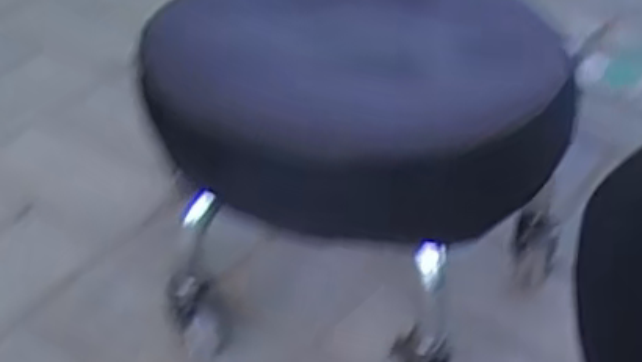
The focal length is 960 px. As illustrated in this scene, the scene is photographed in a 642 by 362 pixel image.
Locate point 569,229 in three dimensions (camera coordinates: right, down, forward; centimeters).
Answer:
(20.7, 4.0, 79.3)

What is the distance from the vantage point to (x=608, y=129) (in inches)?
39.96

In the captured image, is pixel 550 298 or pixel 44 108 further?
pixel 44 108

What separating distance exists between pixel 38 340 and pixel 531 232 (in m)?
0.402

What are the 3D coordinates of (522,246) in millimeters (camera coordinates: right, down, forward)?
(172, 56, 815)

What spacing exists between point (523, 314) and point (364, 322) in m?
0.132

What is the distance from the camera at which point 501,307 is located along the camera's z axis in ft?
2.595

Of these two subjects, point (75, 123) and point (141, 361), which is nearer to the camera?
point (141, 361)

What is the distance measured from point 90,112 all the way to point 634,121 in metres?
0.563

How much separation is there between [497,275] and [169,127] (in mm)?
315

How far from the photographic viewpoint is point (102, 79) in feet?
3.195

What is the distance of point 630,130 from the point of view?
1.012 m

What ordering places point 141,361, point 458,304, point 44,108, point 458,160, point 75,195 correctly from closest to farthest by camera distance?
point 458,160, point 141,361, point 458,304, point 75,195, point 44,108

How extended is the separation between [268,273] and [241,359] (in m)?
0.080

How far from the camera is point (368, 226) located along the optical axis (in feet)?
2.120

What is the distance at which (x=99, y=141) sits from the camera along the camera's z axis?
0.905 metres

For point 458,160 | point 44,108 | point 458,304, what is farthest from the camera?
point 44,108

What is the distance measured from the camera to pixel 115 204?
0.842 meters

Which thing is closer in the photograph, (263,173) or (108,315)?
(263,173)

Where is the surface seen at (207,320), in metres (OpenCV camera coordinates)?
(-0.085, 0.105, 0.728)

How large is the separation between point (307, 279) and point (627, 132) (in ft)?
1.414

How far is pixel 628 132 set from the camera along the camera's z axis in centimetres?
101.3

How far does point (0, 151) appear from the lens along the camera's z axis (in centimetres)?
91.2
